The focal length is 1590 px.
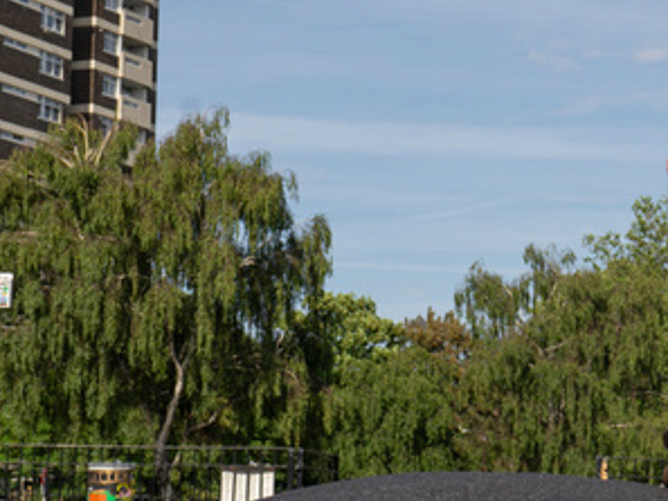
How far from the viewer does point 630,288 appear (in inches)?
1732

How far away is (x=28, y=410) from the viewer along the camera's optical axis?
36449 millimetres

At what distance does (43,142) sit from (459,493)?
35108 mm

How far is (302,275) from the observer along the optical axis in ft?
127

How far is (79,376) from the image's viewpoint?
36707mm

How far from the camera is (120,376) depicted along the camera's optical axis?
3750 centimetres

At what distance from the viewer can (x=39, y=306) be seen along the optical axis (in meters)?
36.6

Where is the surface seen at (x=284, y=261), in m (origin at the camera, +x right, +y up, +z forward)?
(-1.19, -0.27, 38.66)

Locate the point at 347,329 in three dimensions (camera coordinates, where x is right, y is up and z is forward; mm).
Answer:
(688, -3871, 78758)

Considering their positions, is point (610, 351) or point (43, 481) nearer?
point (43, 481)

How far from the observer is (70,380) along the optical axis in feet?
120

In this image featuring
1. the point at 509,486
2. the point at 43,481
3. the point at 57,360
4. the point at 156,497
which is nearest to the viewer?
the point at 509,486

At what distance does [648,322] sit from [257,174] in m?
12.2

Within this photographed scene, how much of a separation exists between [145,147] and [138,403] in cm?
613

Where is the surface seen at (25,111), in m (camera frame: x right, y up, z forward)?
(-15.04, 6.85, 78.48)

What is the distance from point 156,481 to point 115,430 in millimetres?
11349

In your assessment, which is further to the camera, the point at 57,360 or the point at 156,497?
the point at 57,360

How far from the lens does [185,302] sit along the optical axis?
122ft

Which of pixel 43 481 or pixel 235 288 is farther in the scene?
pixel 235 288

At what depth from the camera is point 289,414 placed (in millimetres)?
38496

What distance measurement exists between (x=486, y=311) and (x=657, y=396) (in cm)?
540

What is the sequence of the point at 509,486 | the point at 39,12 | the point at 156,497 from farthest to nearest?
the point at 39,12 > the point at 156,497 > the point at 509,486

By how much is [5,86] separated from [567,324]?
41.2m
